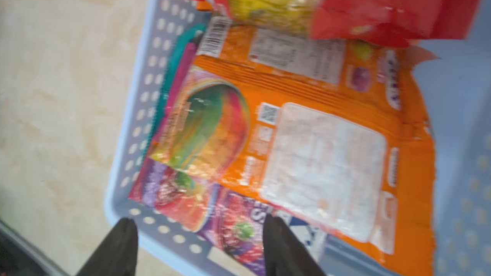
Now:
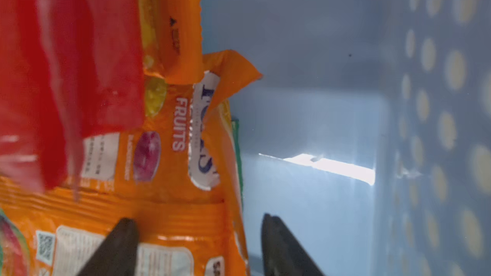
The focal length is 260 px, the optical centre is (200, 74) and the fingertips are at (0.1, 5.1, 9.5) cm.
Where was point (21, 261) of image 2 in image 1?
[239, 120]
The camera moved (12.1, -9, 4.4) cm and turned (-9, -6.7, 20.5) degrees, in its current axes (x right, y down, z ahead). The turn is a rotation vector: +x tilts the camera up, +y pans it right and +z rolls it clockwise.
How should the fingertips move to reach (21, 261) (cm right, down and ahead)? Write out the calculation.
In image 1: (239, 120)
Lens distortion: small
Without the rotation = (239, 120) rotated by (9, 6.7, -20.5) degrees = (276, 58)
Parallax in x = 276 − 21 = 255 px
Pixels from centre = 276 − 200 = 76 px
Depth = (focal length × move right − pixels from centre × move ahead) ÷ parallax = (260 × 12.1 − 76 × 4.4) ÷ 255 = (3146 − 334.4) ÷ 255 = 2811.6 ÷ 255 = 11.0 cm
Right of the camera ≈ -7.6 cm
Down from the camera ≈ 7.4 cm
Offset = (right, down, depth) − fingertips = (-7.6, 7.4, 11.0) − (0.1, 5.1, 9.5) = (-7.7, 2.3, 1.5) cm
Between the fingers? no
